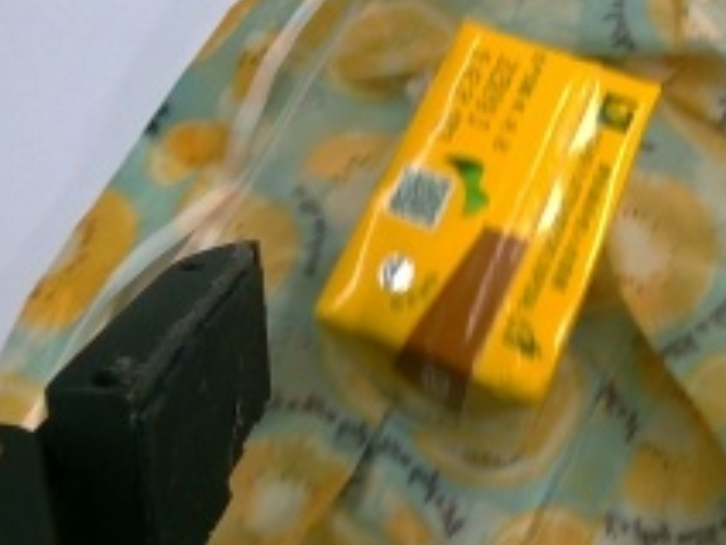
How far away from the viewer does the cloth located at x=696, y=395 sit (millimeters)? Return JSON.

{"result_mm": 166}

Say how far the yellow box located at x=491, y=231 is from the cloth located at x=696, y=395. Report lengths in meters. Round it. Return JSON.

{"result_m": 0.08}

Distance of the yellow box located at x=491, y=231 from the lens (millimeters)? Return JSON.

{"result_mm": 124}

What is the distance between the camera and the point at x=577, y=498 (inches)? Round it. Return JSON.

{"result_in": 8}

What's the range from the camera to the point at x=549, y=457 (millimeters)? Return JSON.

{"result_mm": 209}

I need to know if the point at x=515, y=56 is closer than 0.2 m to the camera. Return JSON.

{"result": true}

